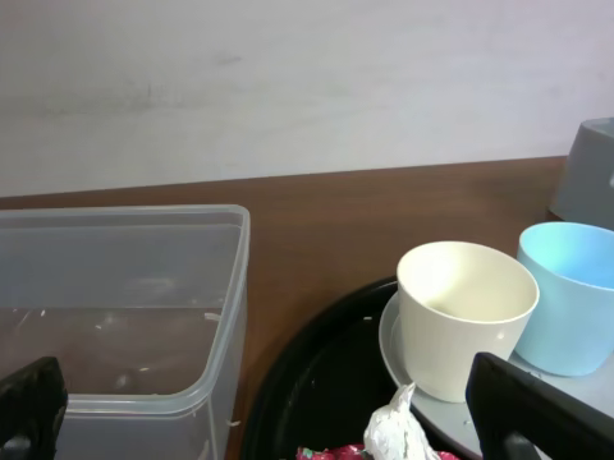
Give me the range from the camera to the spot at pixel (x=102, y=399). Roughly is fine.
About 0.17 m.
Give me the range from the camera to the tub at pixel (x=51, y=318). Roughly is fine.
About 0.36 m.
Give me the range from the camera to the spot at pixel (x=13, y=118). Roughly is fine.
About 0.54 m.
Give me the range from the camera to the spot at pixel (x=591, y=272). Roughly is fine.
About 0.30 m.
